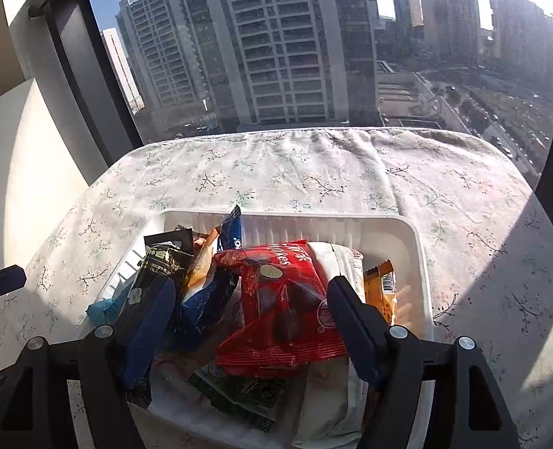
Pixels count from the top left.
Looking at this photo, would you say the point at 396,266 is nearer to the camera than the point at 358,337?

No.

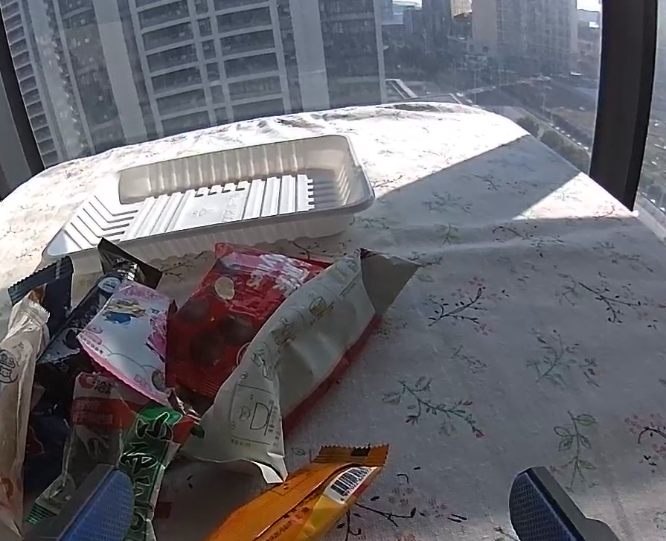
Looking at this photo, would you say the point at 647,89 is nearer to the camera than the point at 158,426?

No.

